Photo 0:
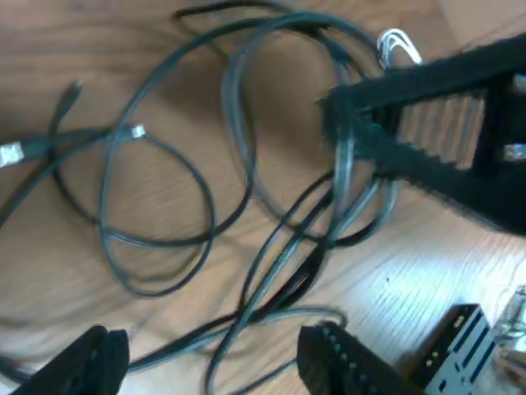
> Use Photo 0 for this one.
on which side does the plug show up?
left
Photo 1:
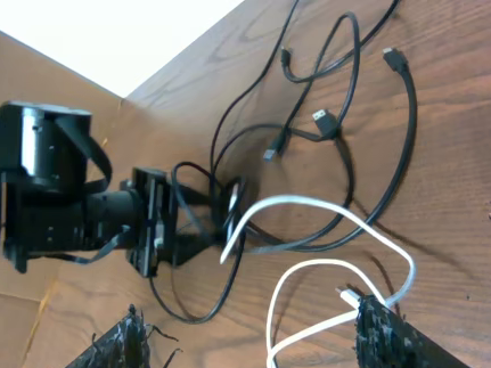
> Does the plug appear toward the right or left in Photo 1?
right
